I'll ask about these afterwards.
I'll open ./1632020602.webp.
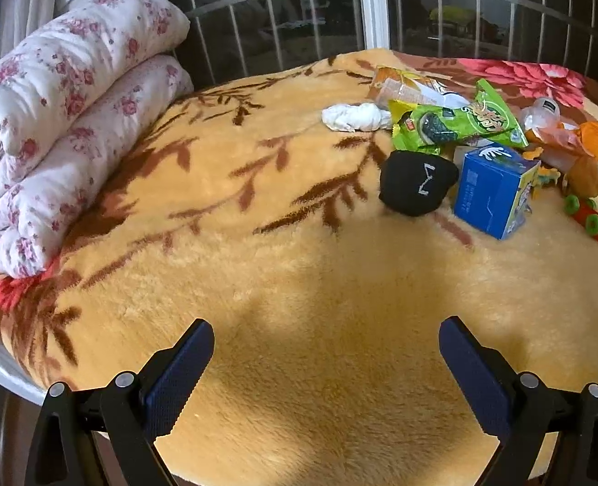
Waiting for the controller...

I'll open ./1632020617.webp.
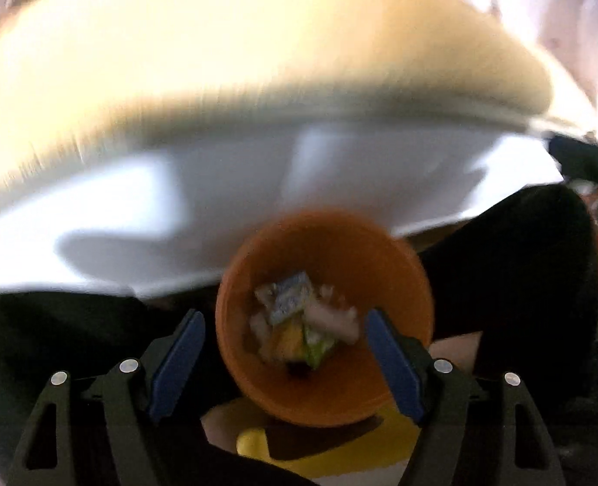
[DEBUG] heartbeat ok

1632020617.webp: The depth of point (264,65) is 141 mm.
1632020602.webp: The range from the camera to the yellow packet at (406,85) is 233 mm.
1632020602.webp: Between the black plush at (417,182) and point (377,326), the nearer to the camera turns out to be point (377,326).
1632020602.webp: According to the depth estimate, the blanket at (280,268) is 179 mm from the camera.
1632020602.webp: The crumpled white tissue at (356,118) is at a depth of 281 mm.
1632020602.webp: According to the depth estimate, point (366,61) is 468 mm from the camera.
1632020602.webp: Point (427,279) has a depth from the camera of 153 mm.
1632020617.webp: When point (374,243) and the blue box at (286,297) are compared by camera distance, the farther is the blue box at (286,297).
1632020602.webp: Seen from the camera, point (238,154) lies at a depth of 305 mm.
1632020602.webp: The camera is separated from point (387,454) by 97 mm.
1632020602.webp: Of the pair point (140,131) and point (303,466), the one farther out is point (140,131).
